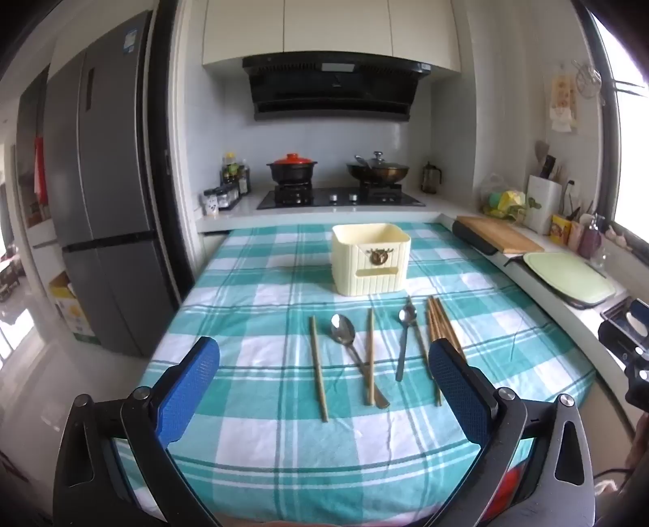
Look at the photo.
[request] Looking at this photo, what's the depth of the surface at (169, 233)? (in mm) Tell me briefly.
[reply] About 864 mm from the camera.
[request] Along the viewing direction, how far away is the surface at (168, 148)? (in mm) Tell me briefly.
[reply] Depth: 711 mm.
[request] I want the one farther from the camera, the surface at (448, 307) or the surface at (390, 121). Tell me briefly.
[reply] Farther: the surface at (390, 121)
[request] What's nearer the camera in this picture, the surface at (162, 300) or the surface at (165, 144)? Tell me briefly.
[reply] The surface at (165, 144), by the look of it.
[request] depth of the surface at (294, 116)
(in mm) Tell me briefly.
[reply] Close to 1191 mm.
